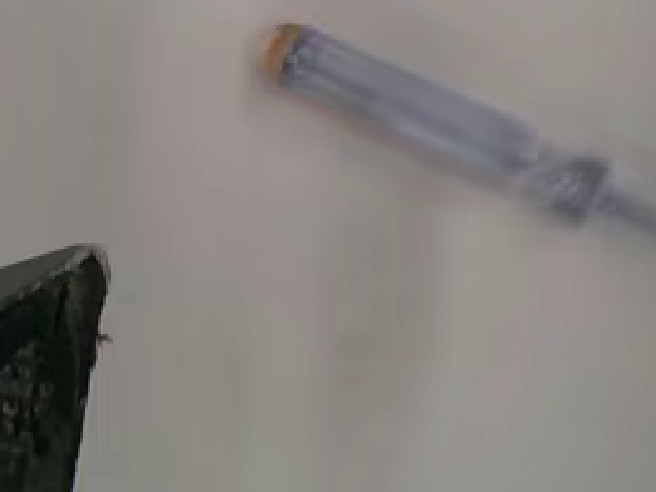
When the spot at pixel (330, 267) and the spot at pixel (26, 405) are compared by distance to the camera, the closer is the spot at pixel (26, 405).
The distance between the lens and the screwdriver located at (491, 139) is 0.180 meters.
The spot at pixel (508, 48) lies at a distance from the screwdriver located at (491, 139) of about 0.017 meters.
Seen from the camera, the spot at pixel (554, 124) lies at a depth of 0.176 meters.
